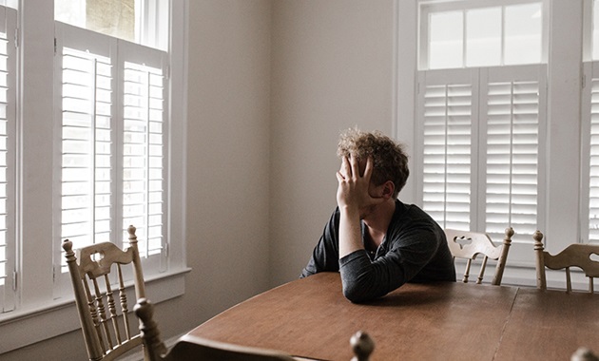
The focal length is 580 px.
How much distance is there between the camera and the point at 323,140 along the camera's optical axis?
3.88 meters

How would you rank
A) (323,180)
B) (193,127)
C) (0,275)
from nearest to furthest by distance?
1. (0,275)
2. (193,127)
3. (323,180)

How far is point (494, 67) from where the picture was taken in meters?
3.42

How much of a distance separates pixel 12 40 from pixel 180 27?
1.06 meters

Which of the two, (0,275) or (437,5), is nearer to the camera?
(0,275)

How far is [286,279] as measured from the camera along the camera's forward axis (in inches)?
157

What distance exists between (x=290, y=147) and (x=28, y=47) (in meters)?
2.03

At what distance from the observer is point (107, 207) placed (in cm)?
262

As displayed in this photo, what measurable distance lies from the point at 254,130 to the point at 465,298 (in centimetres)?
228

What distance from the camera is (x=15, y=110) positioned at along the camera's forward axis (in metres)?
2.21

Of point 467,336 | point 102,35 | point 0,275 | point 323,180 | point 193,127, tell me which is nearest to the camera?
point 467,336

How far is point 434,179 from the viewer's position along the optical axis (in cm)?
356

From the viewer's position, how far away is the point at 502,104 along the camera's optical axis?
340cm

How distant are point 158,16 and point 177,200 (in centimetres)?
97

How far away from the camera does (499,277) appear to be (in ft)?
7.72

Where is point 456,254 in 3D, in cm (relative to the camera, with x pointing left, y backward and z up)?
(-69, -255, -32)

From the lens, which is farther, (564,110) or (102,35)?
(564,110)

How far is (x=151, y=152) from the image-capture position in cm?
290

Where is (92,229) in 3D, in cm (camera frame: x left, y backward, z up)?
(90, -253, -21)

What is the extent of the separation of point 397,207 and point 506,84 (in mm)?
1639

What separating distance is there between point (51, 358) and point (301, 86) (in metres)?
2.31

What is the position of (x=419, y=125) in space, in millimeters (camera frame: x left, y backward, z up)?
(-744, -3600, 338)

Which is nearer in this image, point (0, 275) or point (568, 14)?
point (0, 275)
